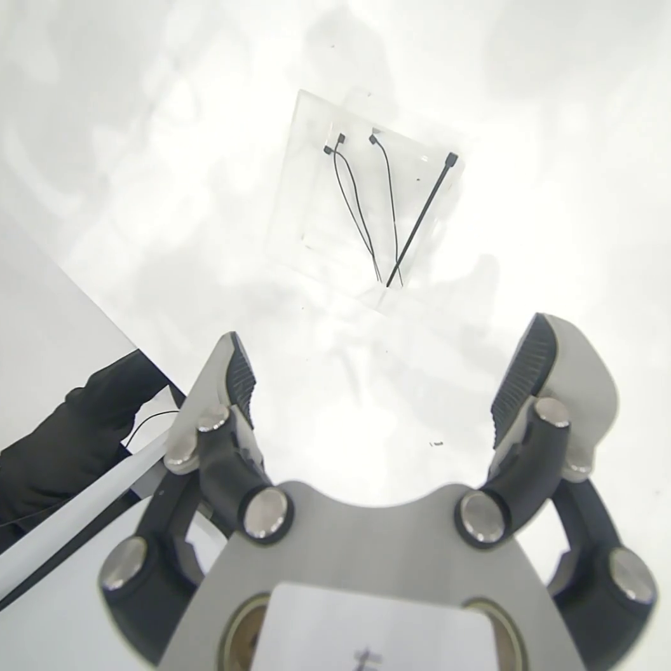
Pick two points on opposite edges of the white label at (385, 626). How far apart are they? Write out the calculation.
Physical size ≈ 3.4 cm
Opposite edges: (263, 626), (491, 626)
Size in pixels = 491 - 263 = 228 px
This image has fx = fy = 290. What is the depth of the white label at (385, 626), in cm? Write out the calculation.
Depth = focal length × physical size / size in pixels = 290 × 3.4 / 228 = 4.3 cm
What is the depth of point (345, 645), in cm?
4.1
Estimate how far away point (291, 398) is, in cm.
27.5
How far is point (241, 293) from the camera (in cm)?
24.6
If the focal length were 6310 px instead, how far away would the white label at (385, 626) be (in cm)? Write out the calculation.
Depth = focal length × physical size / size in pixels = 6310 × 3.4 / 228 = 94.1 cm
